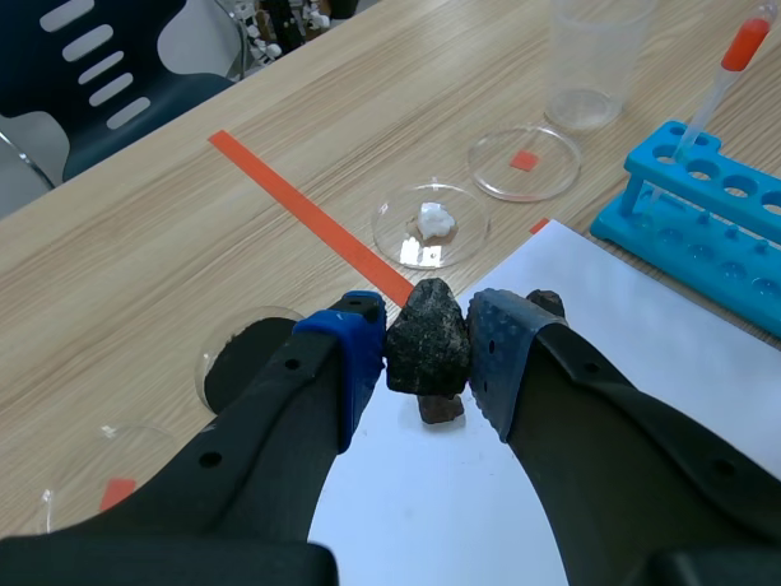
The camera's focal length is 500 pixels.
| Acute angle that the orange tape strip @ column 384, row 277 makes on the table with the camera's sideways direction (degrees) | 49 |
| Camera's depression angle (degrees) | 53 |
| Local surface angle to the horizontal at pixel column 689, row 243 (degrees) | 4 |
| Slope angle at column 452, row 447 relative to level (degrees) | 0 |
